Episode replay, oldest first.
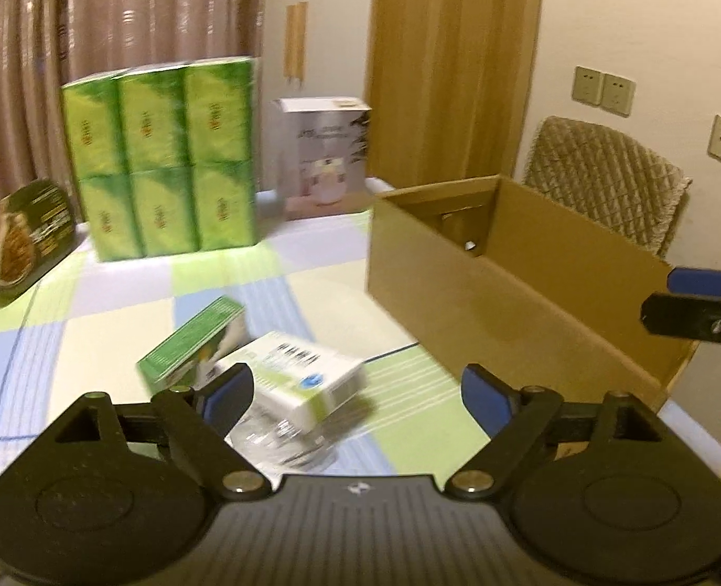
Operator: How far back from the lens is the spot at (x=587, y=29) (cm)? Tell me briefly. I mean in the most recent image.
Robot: Maybe 66.0 centimetres.
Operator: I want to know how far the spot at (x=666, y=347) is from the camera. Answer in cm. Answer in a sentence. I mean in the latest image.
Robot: I'd say 33.6 centimetres.
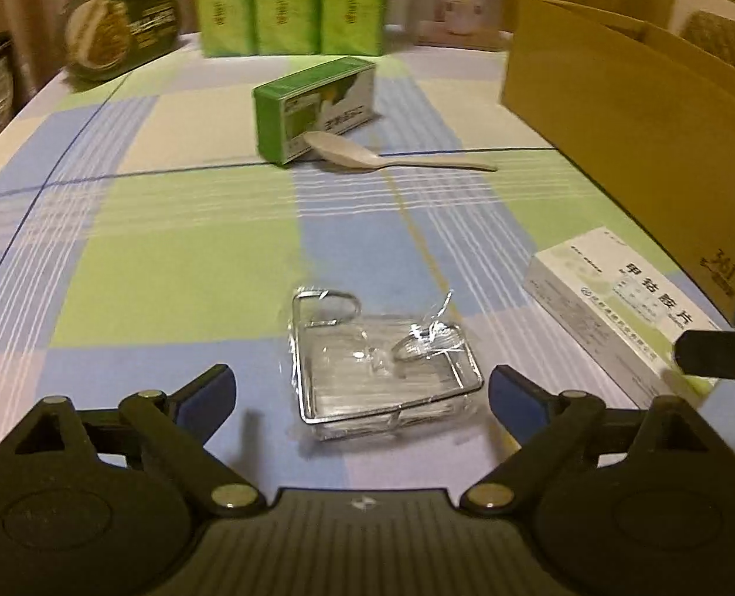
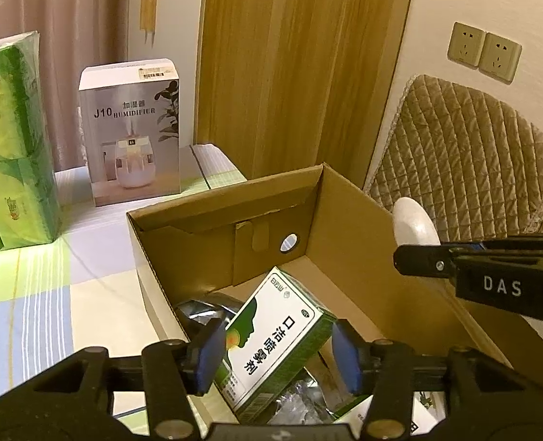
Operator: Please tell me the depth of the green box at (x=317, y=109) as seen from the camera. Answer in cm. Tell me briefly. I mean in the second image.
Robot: About 30.7 centimetres from the camera.
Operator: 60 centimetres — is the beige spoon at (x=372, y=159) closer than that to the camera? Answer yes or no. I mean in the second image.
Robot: Yes
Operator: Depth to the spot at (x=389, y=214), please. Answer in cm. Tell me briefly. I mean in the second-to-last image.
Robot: Estimated at 27.9 centimetres.
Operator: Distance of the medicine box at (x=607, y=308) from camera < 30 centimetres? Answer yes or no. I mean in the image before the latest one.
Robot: Yes
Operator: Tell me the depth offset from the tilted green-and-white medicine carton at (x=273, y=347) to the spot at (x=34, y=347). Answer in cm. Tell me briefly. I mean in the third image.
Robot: by 6.8 centimetres
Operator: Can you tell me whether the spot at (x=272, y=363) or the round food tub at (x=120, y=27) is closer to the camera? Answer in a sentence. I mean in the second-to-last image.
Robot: I'd say the spot at (x=272, y=363).
